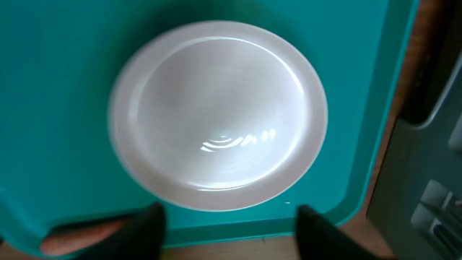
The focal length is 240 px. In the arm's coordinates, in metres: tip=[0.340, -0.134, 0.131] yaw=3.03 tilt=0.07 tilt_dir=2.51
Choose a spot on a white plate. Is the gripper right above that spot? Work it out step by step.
White plate: pixel (219, 107)
Spot straight below the gripper: (222, 100)
Error right in the picture ≈ -0.003 m
Error up in the picture ≈ -0.007 m
Picture right, in the arm's axes = (cos(yaw), sin(yaw)) = (cos(3.03), sin(3.03)) = (-0.994, 0.111)
Picture up, in the arm's axes = (-sin(yaw), cos(yaw)) = (-0.111, -0.994)
Move = error right × picture right + error up × picture up = -0.003 × (-0.994, 0.111) + (-0.007) × (-0.111, -0.994) = (0.004, 0.007) m
Goal = tip + move = (0.340, -0.134) + (0.004, 0.007) = (0.344, -0.127) m
Distance to move = √(0.004² + 0.007²) = 0.008 m
Lined up (within 0.02 m)? 0.008 < 0.02, so yes
